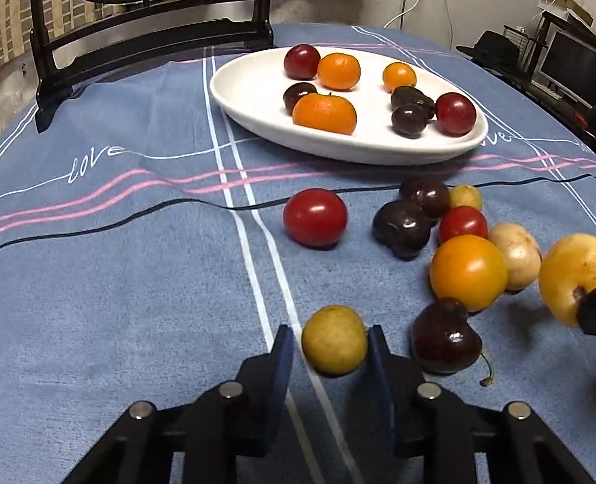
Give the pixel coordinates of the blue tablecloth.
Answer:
(131,288)

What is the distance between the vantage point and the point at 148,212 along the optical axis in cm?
16.7

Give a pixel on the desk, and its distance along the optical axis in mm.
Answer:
(81, 288), 136 mm

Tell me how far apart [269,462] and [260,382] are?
0.04 meters

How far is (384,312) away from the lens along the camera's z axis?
0.14 metres

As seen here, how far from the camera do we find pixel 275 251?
154 mm

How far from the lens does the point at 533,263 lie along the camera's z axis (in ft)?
0.42

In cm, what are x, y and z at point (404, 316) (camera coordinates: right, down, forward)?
(5.1, 3.6, 13.5)

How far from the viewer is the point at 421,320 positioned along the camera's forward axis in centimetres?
11.7

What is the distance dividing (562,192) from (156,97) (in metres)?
0.43

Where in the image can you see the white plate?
(250,105)

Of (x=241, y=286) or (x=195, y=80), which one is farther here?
(x=195, y=80)

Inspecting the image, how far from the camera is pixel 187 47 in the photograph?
1.179 feet

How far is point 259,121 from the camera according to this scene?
17.9 centimetres

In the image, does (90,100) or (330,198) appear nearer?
(330,198)

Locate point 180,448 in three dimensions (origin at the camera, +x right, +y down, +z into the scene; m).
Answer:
(-0.034, 0.055, 0.064)

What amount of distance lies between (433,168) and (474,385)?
164mm

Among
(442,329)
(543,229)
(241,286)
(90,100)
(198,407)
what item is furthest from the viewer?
(90,100)

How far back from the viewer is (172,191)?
173mm

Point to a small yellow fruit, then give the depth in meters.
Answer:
(335, 340), 0.107 meters

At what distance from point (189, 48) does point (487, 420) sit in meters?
0.50
